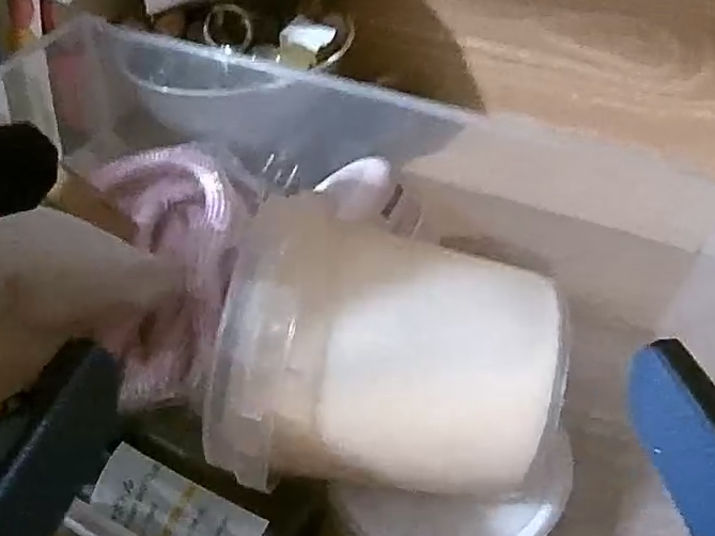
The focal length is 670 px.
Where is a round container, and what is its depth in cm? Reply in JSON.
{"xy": [377, 358], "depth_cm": 11.9}
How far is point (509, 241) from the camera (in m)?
0.229
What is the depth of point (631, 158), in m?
0.191
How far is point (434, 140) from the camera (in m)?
0.213
